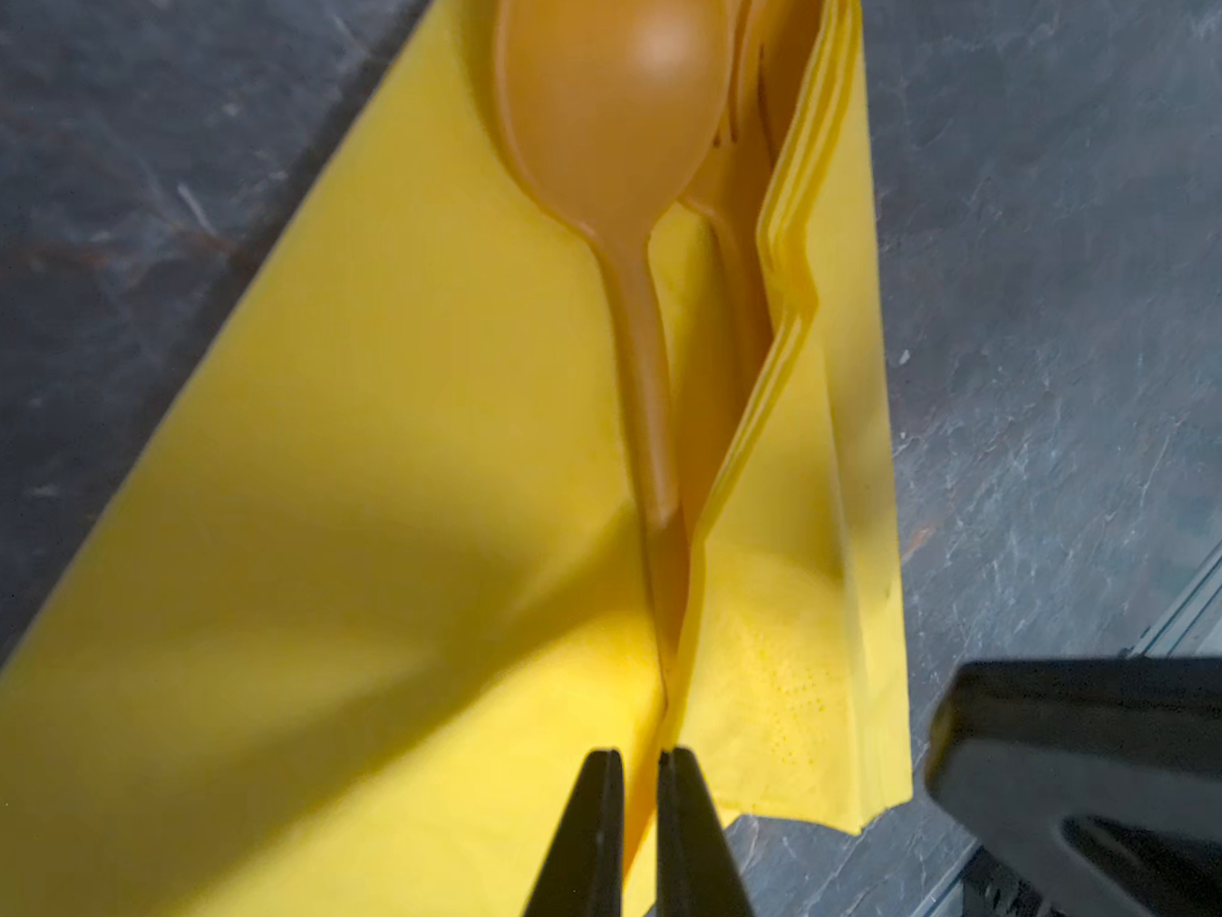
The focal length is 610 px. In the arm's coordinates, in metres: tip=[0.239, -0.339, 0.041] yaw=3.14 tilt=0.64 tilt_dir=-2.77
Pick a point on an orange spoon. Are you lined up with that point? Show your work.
Orange spoon: at (613, 73)
Going straight down, the gripper lands at: (546, 695)
Gap right in the image ~ 0.010 m
Gap up in the image ~ 0.100 m
Image right, in the arm's axes = (cos(yaw), sin(yaw)) = (cos(3.14), sin(3.14)) = (-1.000, 0.002)
Image up, in the arm's axes = (-sin(yaw), cos(yaw)) = (-0.002, -1.000)
Move = gap right * image right + gap up * image up = 0.010 * (-1.000, 0.002) + 0.100 * (-0.002, -1.000) = (-0.010, -0.100) m
Target = tip + move = (0.239, -0.339) + (-0.010, -0.100) = (0.229, -0.439) m
Distance to move = sqrt((-0.010)**2 + (-0.100)**2) = 0.100 m
Lined up (within 0.02 m)? 0.100 >= 0.02, so no
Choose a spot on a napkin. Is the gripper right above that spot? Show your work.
Napkin: at (320, 574)
Going straight down, the gripper lands at: (546, 695)
Gap right in the image ~ -0.035 m
Gap up in the image ~ 0.033 m
Image right, in the arm's axes = (cos(yaw), sin(yaw)) = (cos(3.14), sin(3.14)) = (-1.000, 0.002)
Image up, in the arm's axes = (-sin(yaw), cos(yaw)) = (-0.002, -1.000)
Move = gap right * image right + gap up * image up = -0.035 * (-1.000, 0.002) + 0.033 * (-0.002, -1.000) = (0.035, -0.033) m
Target = tip + move = (0.239, -0.339) + (0.035, -0.033) = (0.274, -0.372) m
Distance to move = sqrt(0.035**2 + (-0.033)**2) = 0.048 m
Lined up (within 0.02 m)? 0.048 >= 0.02, so no
